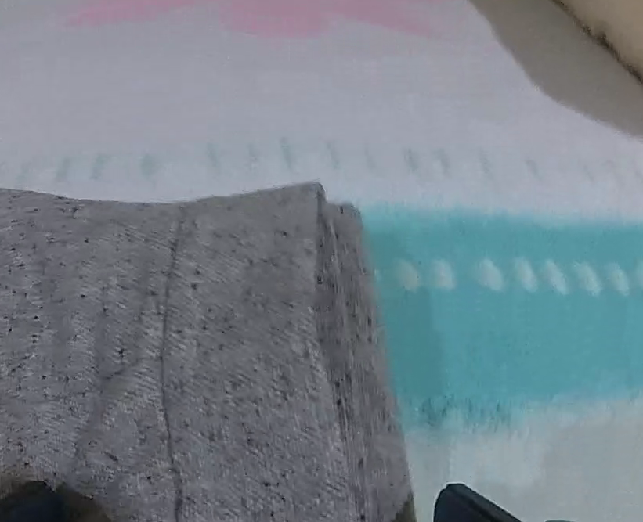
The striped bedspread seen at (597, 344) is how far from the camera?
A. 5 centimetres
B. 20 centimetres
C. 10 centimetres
B.
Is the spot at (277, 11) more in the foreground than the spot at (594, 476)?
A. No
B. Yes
A.
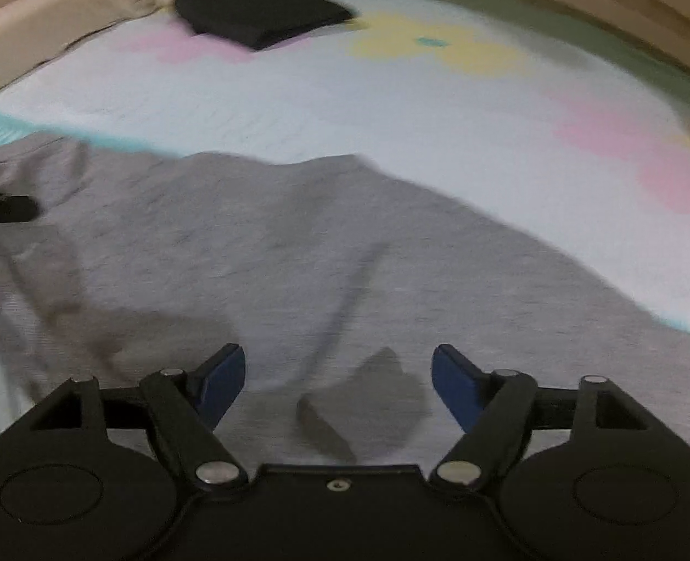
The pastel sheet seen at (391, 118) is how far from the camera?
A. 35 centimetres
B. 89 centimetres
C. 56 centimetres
A.
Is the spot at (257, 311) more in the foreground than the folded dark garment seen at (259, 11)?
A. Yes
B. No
A.
